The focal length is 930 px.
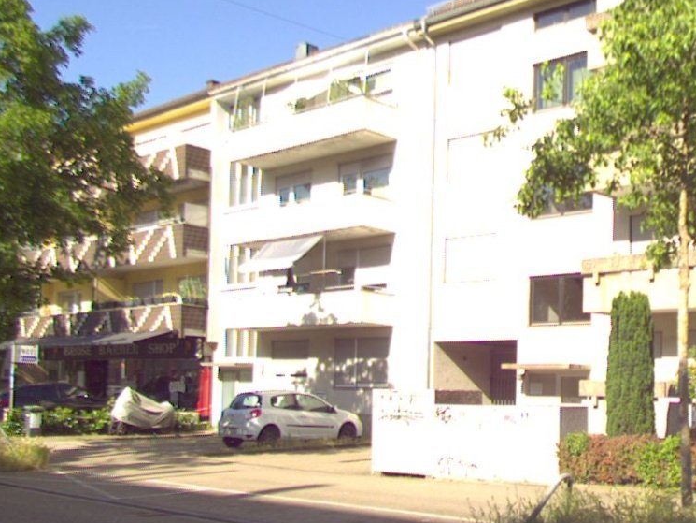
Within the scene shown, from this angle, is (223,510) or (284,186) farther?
(284,186)

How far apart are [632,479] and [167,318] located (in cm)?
2392

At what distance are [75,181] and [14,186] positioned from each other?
10.6 feet

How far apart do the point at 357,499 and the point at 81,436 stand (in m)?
19.1

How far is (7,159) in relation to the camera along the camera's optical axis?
1732cm

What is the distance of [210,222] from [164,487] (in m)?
19.3

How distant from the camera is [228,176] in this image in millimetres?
35368

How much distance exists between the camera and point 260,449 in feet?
77.0

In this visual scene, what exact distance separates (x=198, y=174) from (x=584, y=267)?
1656cm

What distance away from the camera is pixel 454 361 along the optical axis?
26916 millimetres

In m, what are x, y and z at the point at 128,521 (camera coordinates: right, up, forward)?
(-2.71, -3.19, 12.07)

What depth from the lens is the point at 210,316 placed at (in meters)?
34.4

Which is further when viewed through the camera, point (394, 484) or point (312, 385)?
point (312, 385)

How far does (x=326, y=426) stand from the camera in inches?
986

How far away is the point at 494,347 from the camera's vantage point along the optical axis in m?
24.9

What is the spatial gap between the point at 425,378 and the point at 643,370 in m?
10.6

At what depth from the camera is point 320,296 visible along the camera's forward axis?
28220 mm

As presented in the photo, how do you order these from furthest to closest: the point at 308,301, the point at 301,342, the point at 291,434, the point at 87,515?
the point at 301,342
the point at 308,301
the point at 291,434
the point at 87,515

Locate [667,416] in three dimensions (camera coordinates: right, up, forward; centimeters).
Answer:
(677, -317, 1892)

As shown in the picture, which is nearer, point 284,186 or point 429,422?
point 429,422

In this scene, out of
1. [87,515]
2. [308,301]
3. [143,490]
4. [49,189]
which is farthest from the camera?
[308,301]

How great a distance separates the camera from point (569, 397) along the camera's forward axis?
22.7 metres

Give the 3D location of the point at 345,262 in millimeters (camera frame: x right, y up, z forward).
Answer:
(-14, -54, 29771)
